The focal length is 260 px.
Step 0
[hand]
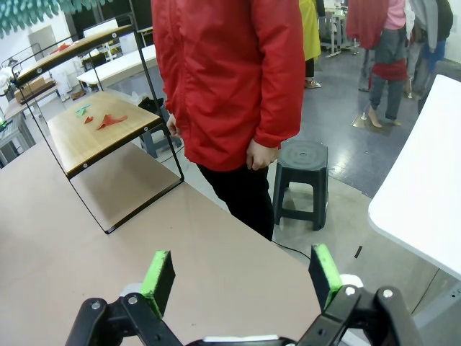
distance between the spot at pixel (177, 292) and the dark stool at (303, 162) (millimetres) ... 1040
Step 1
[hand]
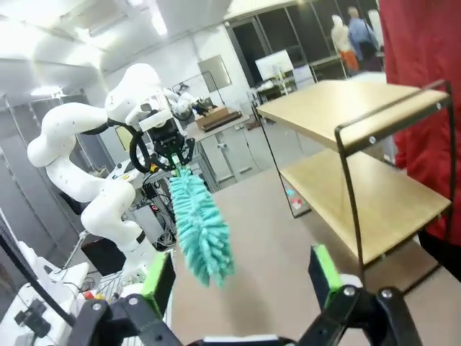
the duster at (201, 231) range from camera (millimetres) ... 325
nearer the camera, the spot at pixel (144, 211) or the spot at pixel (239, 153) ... spot at pixel (144, 211)
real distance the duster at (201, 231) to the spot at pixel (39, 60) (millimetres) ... 3642
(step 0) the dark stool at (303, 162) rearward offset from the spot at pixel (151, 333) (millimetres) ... 1196
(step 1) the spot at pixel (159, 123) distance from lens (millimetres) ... 599
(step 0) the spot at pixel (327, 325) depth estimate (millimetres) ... 75
